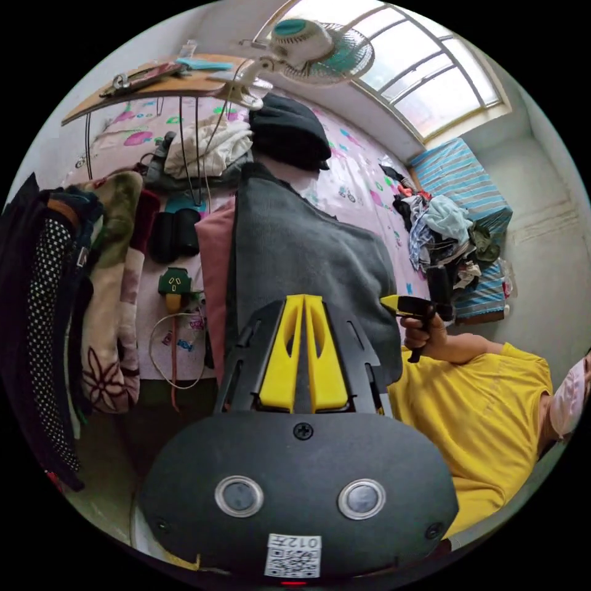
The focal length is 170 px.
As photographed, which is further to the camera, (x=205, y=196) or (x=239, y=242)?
(x=205, y=196)

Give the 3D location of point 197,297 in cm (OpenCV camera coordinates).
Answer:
(-32.1, -1.1, 50.0)

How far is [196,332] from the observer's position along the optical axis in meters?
0.48

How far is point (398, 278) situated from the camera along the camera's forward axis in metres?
1.10

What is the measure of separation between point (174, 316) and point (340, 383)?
0.55 m

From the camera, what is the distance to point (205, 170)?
1.598 feet

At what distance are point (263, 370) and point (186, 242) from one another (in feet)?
1.89

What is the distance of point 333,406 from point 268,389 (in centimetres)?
2.7

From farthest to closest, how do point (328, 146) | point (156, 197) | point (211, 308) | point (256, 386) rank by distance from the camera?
point (328, 146)
point (156, 197)
point (211, 308)
point (256, 386)

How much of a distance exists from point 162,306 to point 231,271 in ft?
1.14

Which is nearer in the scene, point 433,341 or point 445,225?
point 433,341

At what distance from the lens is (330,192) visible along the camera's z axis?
93.3 cm

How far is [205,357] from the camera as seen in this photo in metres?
0.40

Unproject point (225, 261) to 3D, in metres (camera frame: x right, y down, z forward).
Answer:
(-0.144, -0.078, 0.323)

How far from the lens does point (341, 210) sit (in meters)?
0.94

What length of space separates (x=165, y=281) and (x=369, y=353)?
1.823ft

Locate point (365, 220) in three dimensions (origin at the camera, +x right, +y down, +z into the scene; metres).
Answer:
(0.458, -0.535, 1.037)

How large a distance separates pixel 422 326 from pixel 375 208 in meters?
1.20

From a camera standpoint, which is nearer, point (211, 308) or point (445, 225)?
point (211, 308)

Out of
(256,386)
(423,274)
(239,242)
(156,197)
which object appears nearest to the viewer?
(256,386)

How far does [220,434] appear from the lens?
4.3cm

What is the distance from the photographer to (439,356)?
0.28 meters

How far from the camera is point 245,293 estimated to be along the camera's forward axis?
22.4 centimetres
